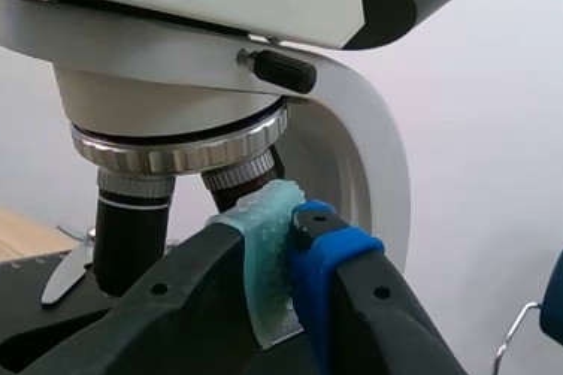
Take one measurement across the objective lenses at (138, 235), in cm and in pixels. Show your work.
Real size: about 2.1 cm
Edges: (96, 231), (165, 238)
Size in pixels = sqrt((165 - 96)^2 + (238 - 231)^2) = 69 px
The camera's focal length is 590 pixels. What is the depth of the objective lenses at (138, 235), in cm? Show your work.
Depth = focal length * real size / size in pixels = 590 * 2.1 / 69 = 18.0 cm
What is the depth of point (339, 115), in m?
0.207
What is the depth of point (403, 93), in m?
1.105
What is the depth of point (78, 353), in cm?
7.4
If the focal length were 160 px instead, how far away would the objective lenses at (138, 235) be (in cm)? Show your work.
Depth = focal length * real size / size in pixels = 160 * 2.1 / 69 = 4.9 cm
